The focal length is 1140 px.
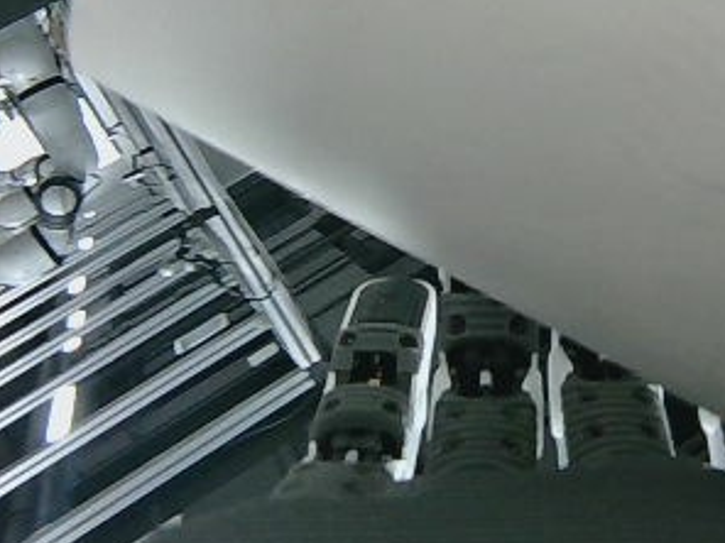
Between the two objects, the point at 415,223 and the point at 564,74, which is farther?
the point at 415,223

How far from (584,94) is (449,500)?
4.2 centimetres

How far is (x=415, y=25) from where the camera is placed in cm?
11.8

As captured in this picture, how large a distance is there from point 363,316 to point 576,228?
9.2 centimetres

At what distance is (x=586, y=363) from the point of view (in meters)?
0.180

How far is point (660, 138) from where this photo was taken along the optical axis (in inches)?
4.26

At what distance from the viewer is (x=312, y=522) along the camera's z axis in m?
0.097

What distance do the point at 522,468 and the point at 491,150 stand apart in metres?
0.054

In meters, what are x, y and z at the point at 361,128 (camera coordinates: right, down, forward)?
(0.000, -0.016, 0.127)

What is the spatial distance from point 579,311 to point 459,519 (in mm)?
37

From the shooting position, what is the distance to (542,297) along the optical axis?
0.419 feet

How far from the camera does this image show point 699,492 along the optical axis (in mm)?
97

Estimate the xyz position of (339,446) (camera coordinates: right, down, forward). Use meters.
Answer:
(-0.003, 0.024, 0.162)

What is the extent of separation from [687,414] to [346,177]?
0.114 meters

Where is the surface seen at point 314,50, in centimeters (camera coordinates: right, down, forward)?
(-0.5, -2.4, 12.5)

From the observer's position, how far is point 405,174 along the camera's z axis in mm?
126

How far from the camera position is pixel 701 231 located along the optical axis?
10.9 cm

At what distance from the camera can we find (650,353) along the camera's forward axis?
0.123 metres
